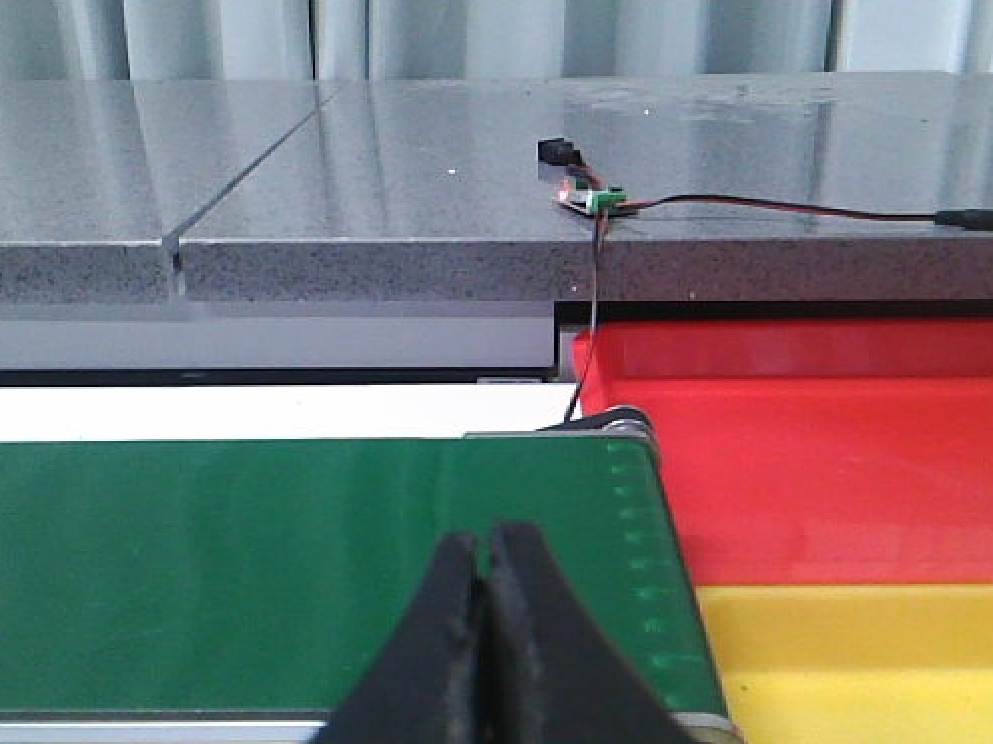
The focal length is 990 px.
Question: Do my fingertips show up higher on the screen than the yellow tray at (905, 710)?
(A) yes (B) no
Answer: A

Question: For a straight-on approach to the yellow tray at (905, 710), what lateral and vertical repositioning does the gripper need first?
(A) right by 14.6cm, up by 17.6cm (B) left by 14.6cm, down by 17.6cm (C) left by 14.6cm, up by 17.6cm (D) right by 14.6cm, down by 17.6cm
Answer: D

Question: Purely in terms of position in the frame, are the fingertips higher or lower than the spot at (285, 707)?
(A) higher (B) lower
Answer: A

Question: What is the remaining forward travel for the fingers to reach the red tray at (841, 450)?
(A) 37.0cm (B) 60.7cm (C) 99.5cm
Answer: A

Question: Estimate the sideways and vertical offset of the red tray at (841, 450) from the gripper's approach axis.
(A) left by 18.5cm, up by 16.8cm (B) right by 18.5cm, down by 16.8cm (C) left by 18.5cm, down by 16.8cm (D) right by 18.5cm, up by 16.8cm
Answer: B

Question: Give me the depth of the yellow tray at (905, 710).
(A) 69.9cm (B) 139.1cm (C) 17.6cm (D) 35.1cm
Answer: D

